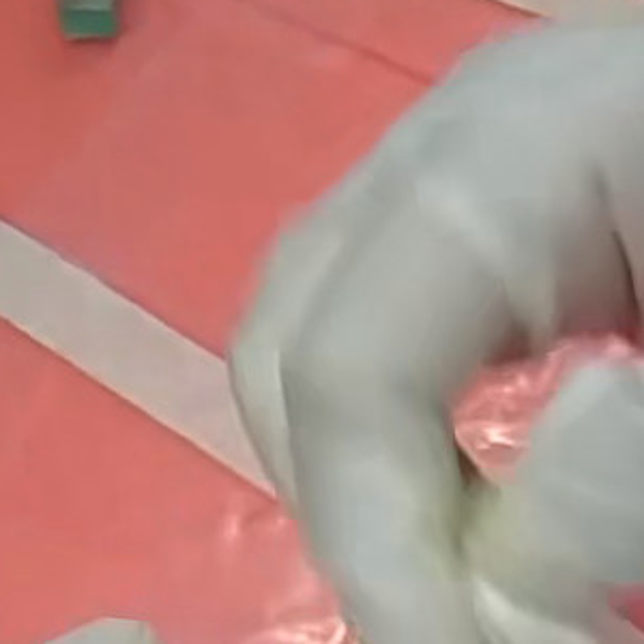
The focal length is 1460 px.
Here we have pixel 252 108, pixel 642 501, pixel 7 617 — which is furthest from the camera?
pixel 252 108

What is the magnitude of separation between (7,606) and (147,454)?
0.137 ft

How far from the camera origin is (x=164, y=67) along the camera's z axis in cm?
36.5

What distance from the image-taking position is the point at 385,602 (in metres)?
0.152

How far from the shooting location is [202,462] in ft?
1.007

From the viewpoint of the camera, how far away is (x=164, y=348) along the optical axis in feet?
1.061

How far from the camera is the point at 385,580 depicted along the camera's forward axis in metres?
0.152

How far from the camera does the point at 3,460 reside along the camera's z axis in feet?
1.015

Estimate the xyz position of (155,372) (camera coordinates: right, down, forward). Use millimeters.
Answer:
(-36, 11, 320)

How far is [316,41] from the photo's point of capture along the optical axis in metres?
0.367

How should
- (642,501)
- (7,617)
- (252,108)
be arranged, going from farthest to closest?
1. (252,108)
2. (7,617)
3. (642,501)

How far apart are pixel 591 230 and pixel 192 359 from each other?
175 millimetres

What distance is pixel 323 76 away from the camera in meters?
0.358

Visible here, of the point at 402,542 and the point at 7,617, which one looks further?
the point at 7,617

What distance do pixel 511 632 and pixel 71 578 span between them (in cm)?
16.0

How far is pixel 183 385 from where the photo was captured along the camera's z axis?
317 mm

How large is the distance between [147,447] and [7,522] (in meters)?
0.032

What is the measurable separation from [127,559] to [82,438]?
0.029 m

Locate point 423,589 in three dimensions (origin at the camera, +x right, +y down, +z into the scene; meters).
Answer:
(0.011, 0.028, 0.152)

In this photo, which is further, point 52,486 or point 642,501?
point 52,486

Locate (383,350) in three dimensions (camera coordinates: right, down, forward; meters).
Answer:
(0.007, 0.003, 0.157)

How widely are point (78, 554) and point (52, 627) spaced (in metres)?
0.015

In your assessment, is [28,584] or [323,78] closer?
[28,584]
